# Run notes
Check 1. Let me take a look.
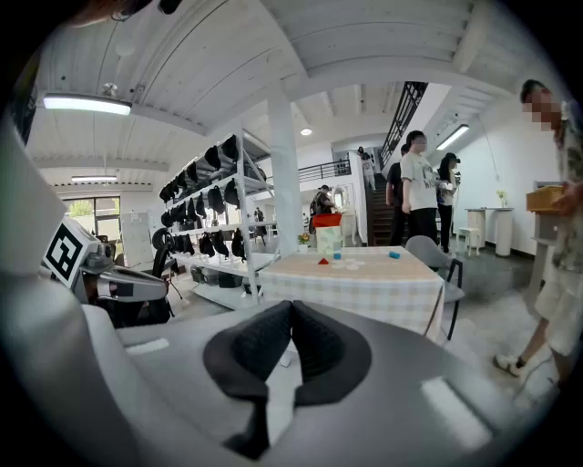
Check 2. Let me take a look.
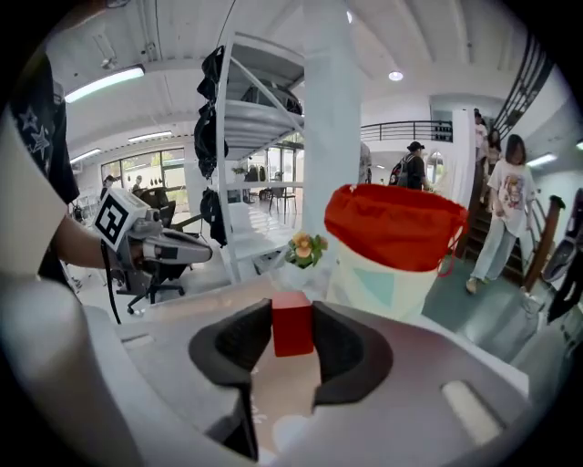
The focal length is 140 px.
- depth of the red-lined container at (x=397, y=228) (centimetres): 12.8
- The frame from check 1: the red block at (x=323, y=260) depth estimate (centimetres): 73.3
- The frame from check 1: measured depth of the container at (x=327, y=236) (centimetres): 90.1
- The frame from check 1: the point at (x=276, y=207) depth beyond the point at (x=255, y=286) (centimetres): 30.7
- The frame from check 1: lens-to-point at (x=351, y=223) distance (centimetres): 320.7
